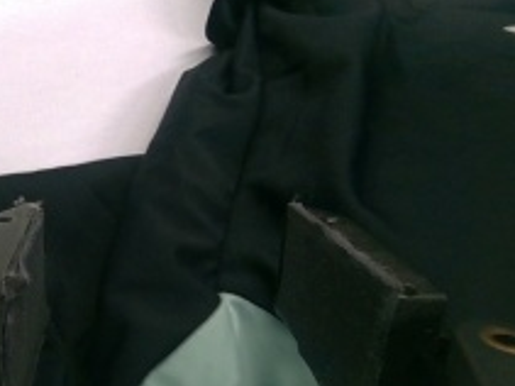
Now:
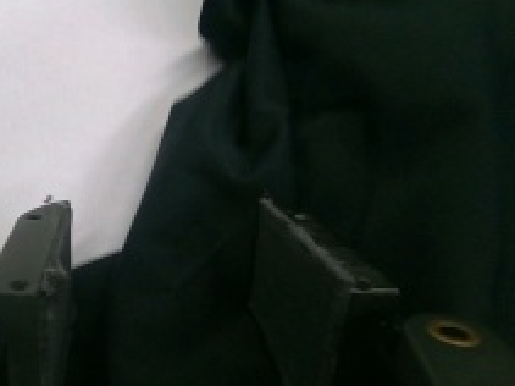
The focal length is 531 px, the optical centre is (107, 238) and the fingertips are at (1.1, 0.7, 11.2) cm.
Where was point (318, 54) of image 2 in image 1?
[282, 45]
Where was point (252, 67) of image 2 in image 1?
[238, 51]
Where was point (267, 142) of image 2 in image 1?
[244, 91]
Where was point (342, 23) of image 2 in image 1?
[298, 31]
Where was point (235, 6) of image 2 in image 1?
[231, 16]
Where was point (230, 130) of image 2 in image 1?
[220, 87]
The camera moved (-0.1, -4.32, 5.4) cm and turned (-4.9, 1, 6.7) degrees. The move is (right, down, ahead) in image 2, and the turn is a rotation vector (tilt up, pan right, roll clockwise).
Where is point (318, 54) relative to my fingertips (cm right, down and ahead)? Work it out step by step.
Same point in image 1: (282, 45)
Lens distortion: small
Without the rotation = (282, 45) rotated by (4.9, -1, -6.7) degrees = (251, -26)
Disparity in y = -26 - 54 = -80 px
Pixels from centre = -26 - 238 = -264 px
Depth = (focal length * move down - pixels from centre * move ahead) / disparity = (531 * (-4.32) - (-264) * 5.4) / (-80) = (-2293.92 - (-1425.6)) / (-80) = -868.32 / (-80) = 10.9 cm
Right of the camera = (x - centre x) * depth / focal length = (318 - 107) * 10.9 / 531 = 4.3 cm
Down from the camera = (y - centre y) * depth / focal length = (54 - 238) * 10.9 / 531 = -3.8 cm
Offset = (right, down, depth) - fingertips = (4.3, -3.8, 10.9) - (1.1, 0.7, 11.2) = (3.2, -4.5, -0.3) cm
Between the fingers? no
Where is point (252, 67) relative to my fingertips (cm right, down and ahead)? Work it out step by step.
Same point in image 1: (238, 51)
Lens distortion: small
Without the rotation = (238, 51) rotated by (4.9, -1, -6.7) degrees = (207, -15)
Disparity in y = -15 - 67 = -82 px
Pixels from centre = -15 - 238 = -253 px
Depth = (focal length * move down - pixels from centre * move ahead) / disparity = (531 * (-4.32) - (-253) * 5.4) / (-82) = (-2293.92 - (-1366.2)) / (-82) = -927.72 / (-82) = 11.3 cm
Right of the camera = (x - centre x) * depth / focal length = (252 - 107) * 11.3 / 531 = 3.1 cm
Down from the camera = (y - centre y) * depth / focal length = (67 - 238) * 11.3 / 531 = -3.6 cm
Offset = (right, down, depth) - fingertips = (3.1, -3.6, 11.3) - (1.1, 0.7, 11.2) = (2.0, -4.3, 0.1) cm
Between the fingers? no
